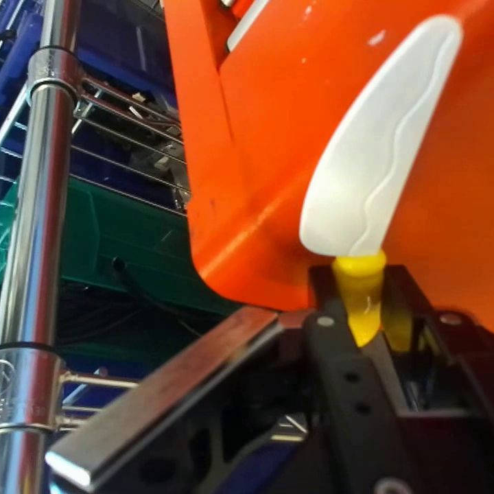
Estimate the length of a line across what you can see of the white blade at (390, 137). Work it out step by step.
Physical size ≈ 2.2 cm
Edge pixels: (342, 118), (418, 148)
Size in pixels = √((418 − 342)² + (148 − 118)²) = 82 px
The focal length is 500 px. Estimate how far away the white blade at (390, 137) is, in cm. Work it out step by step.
Distance = focal length × physical size ÷ size in pixels = 500 × 2.2 ÷ 82 = 13.4 cm
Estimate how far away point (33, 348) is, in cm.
21.0
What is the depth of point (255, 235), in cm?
16.6
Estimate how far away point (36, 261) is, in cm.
24.2
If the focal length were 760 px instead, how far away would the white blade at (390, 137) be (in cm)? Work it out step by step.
Distance = focal length × physical size ÷ size in pixels = 760 × 2.2 ÷ 82 = 20.4 cm
